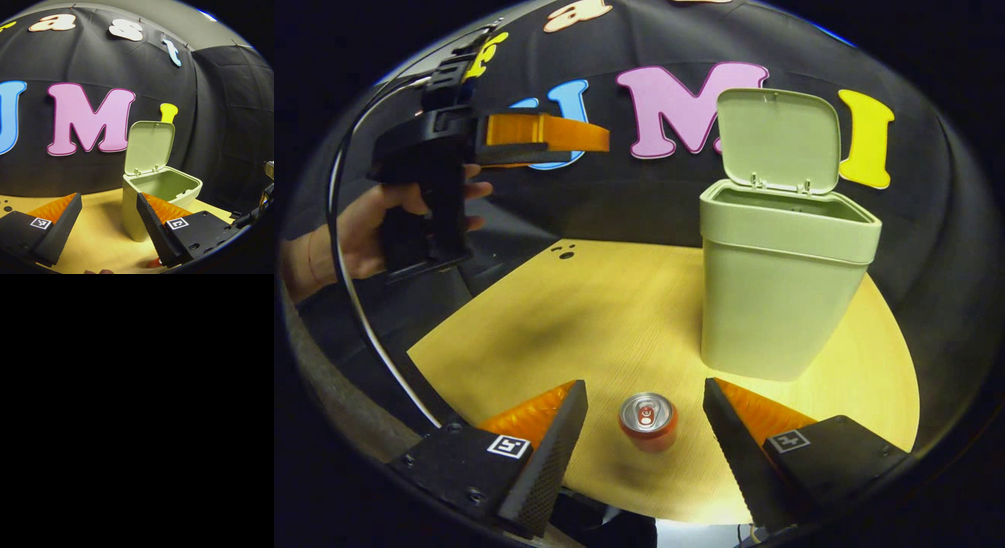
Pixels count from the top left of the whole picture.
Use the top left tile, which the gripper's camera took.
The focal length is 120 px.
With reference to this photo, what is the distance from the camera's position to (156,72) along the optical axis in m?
0.577

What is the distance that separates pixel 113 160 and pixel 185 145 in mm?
581

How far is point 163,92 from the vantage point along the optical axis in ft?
2.056

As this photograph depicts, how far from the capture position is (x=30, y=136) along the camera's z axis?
0.287 meters

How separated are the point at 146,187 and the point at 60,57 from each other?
25.13 inches

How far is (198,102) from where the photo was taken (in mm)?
891

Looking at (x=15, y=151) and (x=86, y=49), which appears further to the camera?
(x=86, y=49)

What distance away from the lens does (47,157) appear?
34.8cm

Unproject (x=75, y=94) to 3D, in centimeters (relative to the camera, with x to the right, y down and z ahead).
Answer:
(-20.0, -17.0, 35.2)

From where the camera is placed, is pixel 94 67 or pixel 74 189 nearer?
pixel 94 67

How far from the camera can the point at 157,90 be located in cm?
59.5

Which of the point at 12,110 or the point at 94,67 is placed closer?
the point at 12,110

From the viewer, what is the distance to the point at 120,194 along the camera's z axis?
0.609 m

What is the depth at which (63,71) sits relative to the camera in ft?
0.977

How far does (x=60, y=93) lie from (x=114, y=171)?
0.441 m

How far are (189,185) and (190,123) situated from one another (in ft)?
2.042

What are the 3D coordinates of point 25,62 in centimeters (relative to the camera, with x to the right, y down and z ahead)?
(-34.3, -30.0, 19.7)
